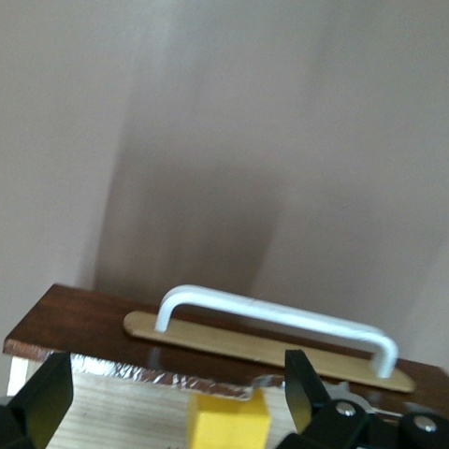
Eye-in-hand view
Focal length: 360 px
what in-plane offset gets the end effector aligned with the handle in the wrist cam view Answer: 0.2 inches right / 0.4 inches up.
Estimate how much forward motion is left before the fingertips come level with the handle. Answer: 2.5 inches.
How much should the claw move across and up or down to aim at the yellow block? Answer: 1.0 inches right / 2.9 inches down.
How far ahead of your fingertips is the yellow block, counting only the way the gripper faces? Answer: 2.3 inches.
